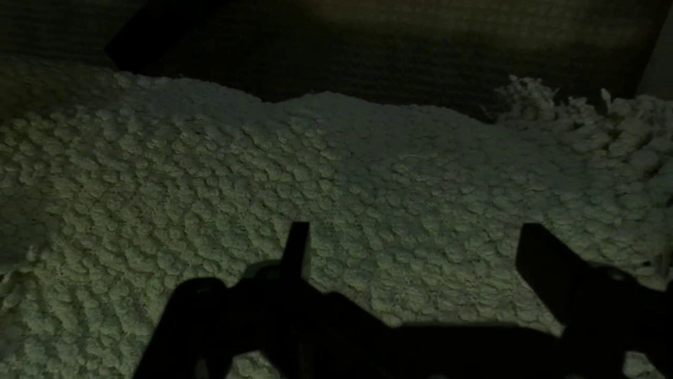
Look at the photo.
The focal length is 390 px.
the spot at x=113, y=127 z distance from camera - 12.4 in.
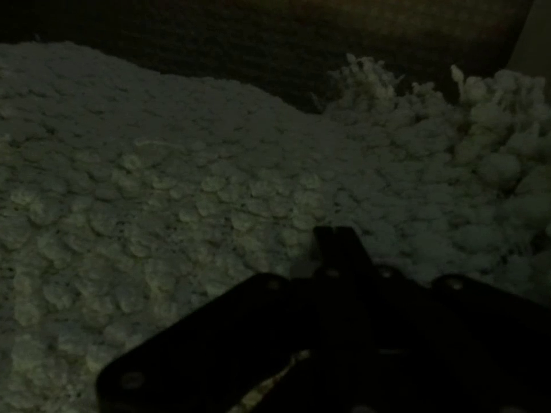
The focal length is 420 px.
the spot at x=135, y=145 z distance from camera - 7.5 in.
